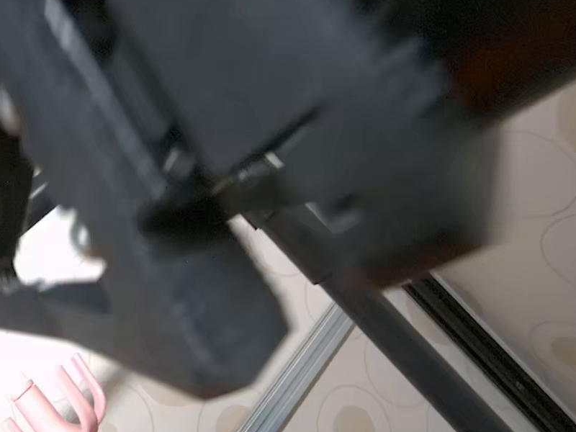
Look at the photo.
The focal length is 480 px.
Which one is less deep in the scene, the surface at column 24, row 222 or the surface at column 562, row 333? The surface at column 24, row 222 is nearer.
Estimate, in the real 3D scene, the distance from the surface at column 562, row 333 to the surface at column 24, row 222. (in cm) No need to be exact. About 72 cm.
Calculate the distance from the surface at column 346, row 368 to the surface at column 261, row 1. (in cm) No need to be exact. Estimated: 68 cm.
